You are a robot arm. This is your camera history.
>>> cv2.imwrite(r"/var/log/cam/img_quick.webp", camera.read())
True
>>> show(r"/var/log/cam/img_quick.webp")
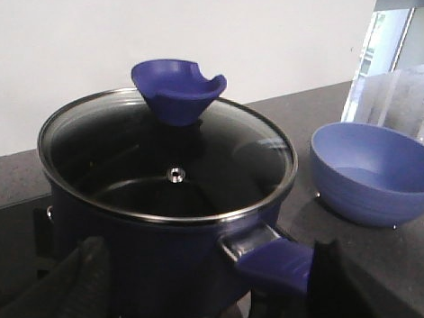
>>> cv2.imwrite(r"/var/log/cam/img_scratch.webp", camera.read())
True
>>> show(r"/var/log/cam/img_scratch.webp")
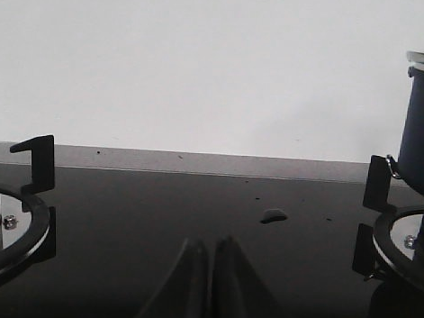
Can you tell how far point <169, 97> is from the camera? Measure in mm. 560 millimetres
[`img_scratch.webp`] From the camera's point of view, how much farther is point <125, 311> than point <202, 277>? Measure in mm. 175 millimetres
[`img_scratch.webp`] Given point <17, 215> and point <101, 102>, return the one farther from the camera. point <101, 102>
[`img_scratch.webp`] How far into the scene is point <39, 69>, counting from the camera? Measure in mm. 540 millimetres
